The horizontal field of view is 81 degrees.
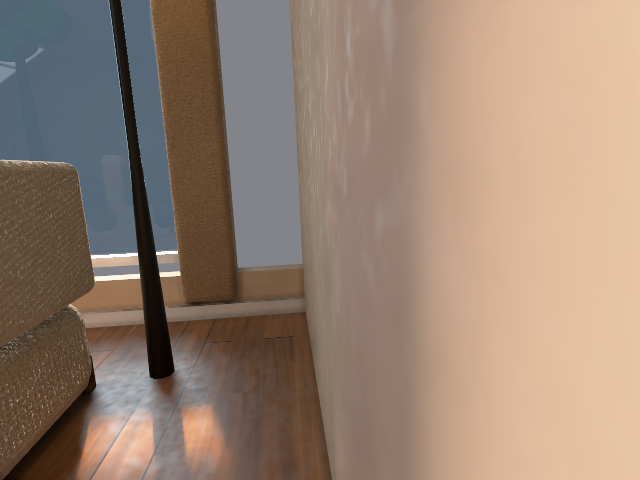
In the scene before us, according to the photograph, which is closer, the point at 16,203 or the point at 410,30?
the point at 410,30

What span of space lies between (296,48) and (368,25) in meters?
1.335

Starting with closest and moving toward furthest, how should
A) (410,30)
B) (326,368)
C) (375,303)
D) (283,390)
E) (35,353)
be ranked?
(410,30), (375,303), (326,368), (35,353), (283,390)

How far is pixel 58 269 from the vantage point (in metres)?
1.159

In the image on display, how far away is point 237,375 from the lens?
148.9 cm

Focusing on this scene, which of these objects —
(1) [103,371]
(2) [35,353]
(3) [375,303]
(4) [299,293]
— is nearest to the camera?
(3) [375,303]

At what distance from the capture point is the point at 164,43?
179.3cm

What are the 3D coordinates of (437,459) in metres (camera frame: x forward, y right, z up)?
(0.219, 0.069, -0.128)

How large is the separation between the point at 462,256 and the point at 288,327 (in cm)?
182.2

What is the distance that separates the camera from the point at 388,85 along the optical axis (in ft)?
0.901

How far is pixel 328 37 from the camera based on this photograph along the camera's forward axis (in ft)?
1.883

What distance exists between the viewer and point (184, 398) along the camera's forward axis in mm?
1349

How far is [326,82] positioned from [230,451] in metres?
1.023

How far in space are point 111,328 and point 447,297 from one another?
220.9 centimetres

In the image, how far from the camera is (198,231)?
1.968 m

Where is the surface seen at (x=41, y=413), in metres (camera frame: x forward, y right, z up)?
(1.089, -0.810, -0.505)

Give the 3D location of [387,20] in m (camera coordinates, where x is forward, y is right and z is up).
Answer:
(0.268, 0.048, 0.157)

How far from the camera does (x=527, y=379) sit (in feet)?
0.426

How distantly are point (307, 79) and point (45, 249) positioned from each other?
2.980ft

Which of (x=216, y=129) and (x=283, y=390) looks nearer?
(x=283, y=390)

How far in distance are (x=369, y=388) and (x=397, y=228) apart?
0.718 ft

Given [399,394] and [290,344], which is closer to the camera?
[399,394]

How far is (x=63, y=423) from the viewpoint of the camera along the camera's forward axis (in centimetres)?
123.8
